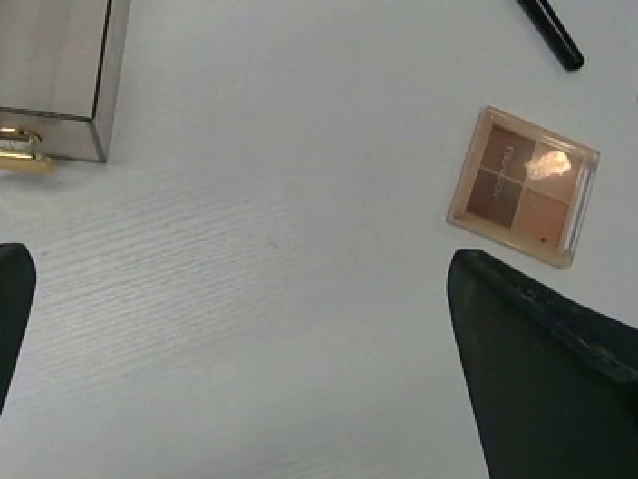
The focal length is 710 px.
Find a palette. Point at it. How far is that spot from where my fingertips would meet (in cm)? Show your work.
Where the fingertips would meet: pixel (241, 260), depth ≈ 14.9 cm
Palette: pixel (526, 185), depth ≈ 37.4 cm
Ahead = object depth - fingertip depth = 37.4 - 14.9 = 22.5 cm
Right of the fingertips ≈ 14.3 cm
Down from the fingertips ≈ -1.4 cm
Distance = √(ahead² + right² + down²) = √(22.5² + 14.3² + (-1.4)²) = 26.7 cm
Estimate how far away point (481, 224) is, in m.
0.365
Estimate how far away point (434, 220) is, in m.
0.367
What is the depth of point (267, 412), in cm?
33.4
